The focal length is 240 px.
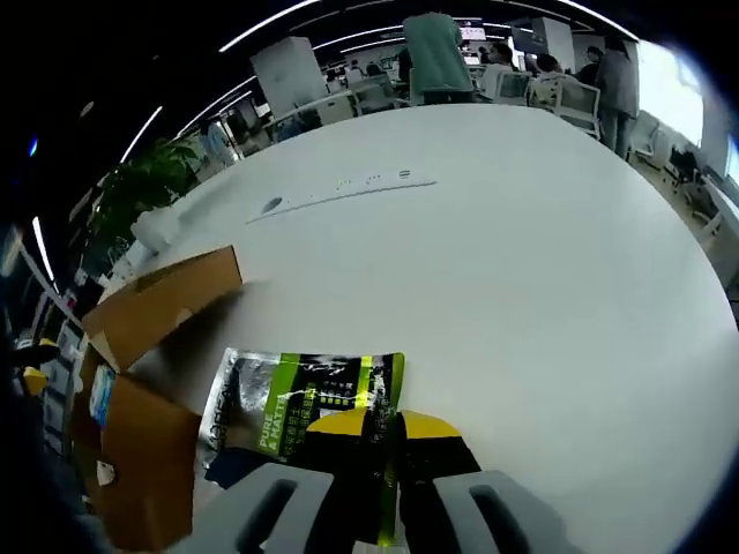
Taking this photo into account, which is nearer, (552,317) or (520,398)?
(520,398)

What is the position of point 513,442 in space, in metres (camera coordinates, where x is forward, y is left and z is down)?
(0.101, -0.072, 0.079)

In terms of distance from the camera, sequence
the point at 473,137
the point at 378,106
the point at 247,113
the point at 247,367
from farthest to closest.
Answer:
the point at 247,113, the point at 378,106, the point at 473,137, the point at 247,367

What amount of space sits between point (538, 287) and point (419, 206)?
147mm

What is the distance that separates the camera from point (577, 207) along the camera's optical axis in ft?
0.63

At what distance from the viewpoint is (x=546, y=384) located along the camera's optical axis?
114 millimetres

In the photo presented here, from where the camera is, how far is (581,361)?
11.3cm

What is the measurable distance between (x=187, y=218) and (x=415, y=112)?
0.75 metres

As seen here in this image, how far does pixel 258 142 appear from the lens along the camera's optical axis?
3941 millimetres

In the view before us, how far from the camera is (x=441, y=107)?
1.841ft

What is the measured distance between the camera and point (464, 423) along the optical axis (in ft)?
0.38

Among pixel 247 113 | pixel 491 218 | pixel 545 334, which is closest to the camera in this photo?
pixel 545 334

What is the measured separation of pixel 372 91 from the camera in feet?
7.02

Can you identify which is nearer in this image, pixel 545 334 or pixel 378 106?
pixel 545 334

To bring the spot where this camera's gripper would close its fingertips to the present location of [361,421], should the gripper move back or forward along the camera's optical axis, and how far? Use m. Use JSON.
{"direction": "back", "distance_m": 0.038}

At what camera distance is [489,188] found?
0.24m

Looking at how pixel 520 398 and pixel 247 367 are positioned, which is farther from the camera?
pixel 247 367

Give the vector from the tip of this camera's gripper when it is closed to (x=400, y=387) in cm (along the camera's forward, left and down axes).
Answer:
(0.5, 0.1, -0.5)

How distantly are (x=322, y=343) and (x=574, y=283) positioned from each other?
7.78 inches

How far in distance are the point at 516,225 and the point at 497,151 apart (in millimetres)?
199

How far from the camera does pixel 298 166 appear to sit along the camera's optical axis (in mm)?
444

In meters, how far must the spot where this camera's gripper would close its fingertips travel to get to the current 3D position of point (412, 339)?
0.04

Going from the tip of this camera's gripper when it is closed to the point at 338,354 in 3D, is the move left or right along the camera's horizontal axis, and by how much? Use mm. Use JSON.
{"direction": "left", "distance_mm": 40}

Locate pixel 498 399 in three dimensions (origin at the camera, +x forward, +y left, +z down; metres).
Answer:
(0.119, -0.066, 0.058)

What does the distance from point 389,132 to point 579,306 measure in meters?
0.51

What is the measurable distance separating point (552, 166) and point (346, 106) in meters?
2.90

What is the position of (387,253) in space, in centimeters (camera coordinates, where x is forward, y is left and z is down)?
(20.9, -0.5, -3.9)
